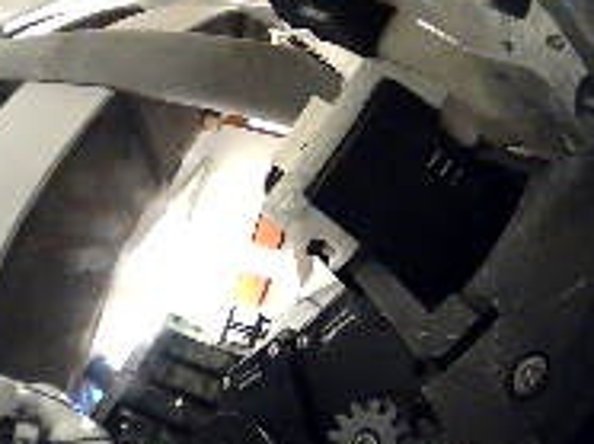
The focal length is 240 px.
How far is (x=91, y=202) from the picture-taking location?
157.2 centimetres

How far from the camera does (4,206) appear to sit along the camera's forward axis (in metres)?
0.802

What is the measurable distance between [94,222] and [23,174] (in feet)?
2.781

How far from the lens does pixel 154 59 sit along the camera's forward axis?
1.507m

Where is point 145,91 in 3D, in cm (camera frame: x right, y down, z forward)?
(-122.7, -110.4, 157.1)

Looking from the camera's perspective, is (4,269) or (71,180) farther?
(71,180)

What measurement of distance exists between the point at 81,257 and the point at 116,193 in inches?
28.24

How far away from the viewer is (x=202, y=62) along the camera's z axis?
62.90 inches

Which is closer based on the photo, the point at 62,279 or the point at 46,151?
the point at 46,151

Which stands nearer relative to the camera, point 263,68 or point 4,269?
point 4,269

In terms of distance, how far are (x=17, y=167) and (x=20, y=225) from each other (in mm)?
437

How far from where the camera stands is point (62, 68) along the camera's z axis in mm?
1248

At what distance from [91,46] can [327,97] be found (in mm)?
2220

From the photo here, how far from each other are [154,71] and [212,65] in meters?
0.519

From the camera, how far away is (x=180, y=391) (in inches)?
106.92

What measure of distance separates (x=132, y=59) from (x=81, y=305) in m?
2.546

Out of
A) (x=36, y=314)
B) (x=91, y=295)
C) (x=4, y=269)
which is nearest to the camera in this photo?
(x=4, y=269)

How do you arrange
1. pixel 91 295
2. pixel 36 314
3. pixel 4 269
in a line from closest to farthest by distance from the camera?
1. pixel 4 269
2. pixel 36 314
3. pixel 91 295

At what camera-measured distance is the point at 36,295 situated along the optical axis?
1177mm

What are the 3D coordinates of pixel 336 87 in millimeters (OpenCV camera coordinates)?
(365, -1015, 1770)

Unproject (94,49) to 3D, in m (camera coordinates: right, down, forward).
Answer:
(-1.740, -1.563, 1.308)

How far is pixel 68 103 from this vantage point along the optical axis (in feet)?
3.921

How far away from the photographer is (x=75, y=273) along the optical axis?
160.7 cm
